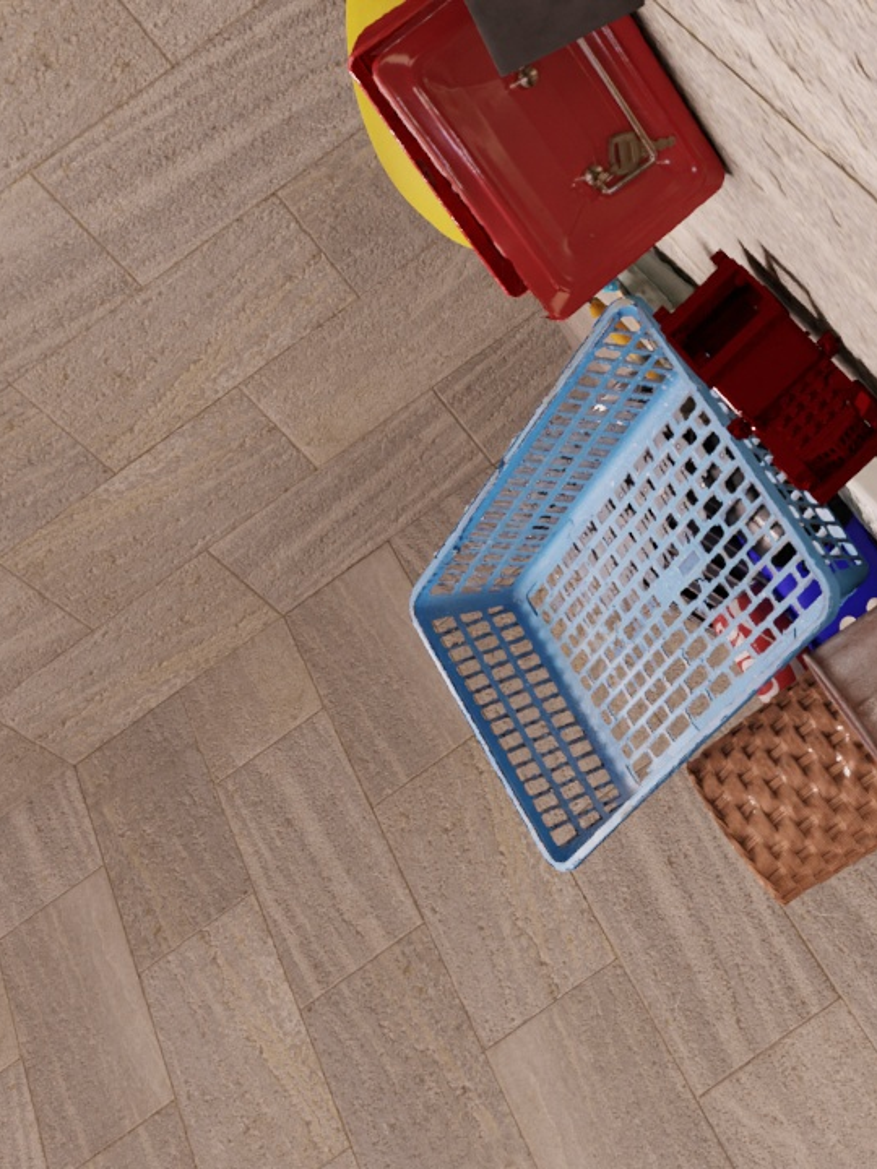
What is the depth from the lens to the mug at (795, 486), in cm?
103.9
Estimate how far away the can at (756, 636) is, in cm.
113.6
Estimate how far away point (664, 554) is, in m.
1.004
